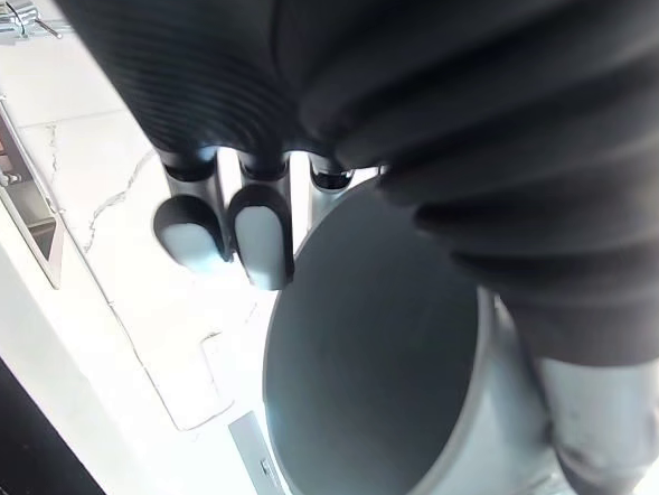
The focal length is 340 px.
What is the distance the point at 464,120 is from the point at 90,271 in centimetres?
66.8

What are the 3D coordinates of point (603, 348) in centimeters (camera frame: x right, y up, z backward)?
(5.2, -1.9, -6.2)

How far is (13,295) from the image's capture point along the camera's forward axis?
248 millimetres

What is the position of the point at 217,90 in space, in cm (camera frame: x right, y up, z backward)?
(-2.2, 3.2, -6.9)

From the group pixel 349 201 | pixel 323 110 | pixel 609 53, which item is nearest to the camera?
pixel 609 53

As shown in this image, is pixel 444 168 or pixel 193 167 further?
pixel 193 167

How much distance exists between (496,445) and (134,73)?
0.12m

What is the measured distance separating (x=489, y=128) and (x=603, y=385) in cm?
5.9

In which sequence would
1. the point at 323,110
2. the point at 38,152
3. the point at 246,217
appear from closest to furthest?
1. the point at 323,110
2. the point at 246,217
3. the point at 38,152

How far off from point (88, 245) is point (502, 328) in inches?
30.63

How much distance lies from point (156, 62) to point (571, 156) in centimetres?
7.3

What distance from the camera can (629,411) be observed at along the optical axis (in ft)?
0.23

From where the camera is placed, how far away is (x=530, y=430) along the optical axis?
0.08 m

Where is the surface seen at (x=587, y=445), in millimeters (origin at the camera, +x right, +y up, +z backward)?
(62, -47, -77)

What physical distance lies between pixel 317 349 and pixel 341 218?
0.06 m

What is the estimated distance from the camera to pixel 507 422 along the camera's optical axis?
0.08 meters

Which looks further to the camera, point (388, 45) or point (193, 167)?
point (193, 167)

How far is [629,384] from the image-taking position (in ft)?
0.21

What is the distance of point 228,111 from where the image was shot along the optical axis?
0.07 m

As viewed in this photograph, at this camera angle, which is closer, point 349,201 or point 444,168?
point 444,168

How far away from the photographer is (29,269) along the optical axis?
0.979 feet

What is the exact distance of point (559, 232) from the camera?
0.05 m

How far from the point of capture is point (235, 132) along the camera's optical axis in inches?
3.19
